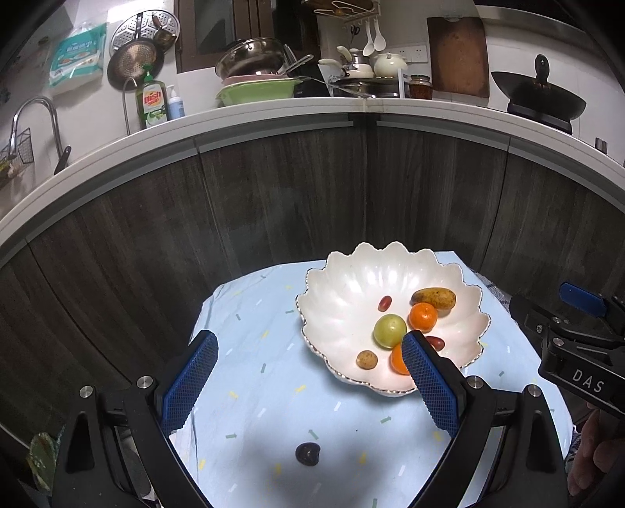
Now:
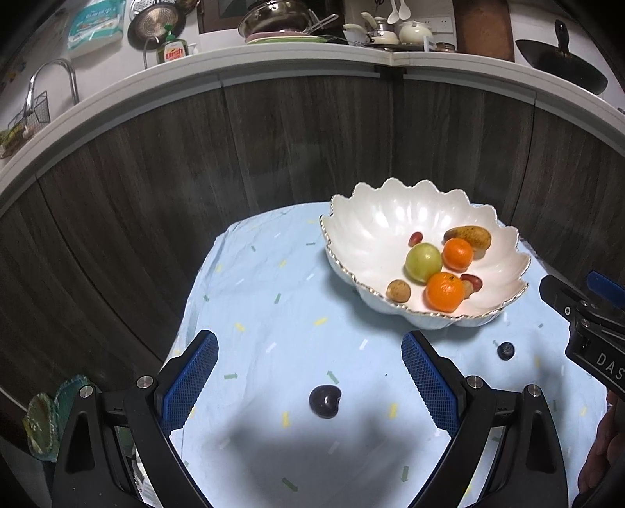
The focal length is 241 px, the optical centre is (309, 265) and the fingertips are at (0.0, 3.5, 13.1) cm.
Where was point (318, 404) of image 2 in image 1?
[302, 457]
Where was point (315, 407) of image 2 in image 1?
[300, 459]
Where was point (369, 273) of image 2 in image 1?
[341, 343]
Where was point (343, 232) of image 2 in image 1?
[318, 303]
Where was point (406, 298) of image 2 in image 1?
[373, 366]
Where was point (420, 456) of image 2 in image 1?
[386, 491]
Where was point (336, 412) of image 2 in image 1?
[317, 462]
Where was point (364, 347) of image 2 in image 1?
[338, 409]
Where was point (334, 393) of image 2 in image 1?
[314, 449]
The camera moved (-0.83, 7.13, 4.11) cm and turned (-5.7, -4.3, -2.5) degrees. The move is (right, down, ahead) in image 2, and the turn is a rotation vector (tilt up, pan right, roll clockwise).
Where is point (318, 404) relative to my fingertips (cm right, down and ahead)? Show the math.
Match in image 1: (302, 457)
Lens distortion: too large to triangulate
Estimated depth: about 17.8 cm
Right of the camera: about 0.7 cm
Down from the camera: about 11.7 cm
Offset = (right, down, depth) - fingertips = (0.7, 11.7, 17.8) - (0.0, 3.5, 13.1) = (0.7, 8.2, 4.7) cm
If I closed now, would that point be between the fingertips? no
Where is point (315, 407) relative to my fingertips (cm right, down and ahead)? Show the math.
Match in image 1: (300, 459)
Lens distortion: too large to triangulate
Estimated depth: about 17.8 cm
Right of the camera: about 0.4 cm
Down from the camera: about 12.0 cm
Offset = (right, down, depth) - fingertips = (0.4, 12.0, 17.8) - (0.0, 3.5, 13.1) = (0.4, 8.5, 4.7) cm
If I closed now, would that point be between the fingertips? no
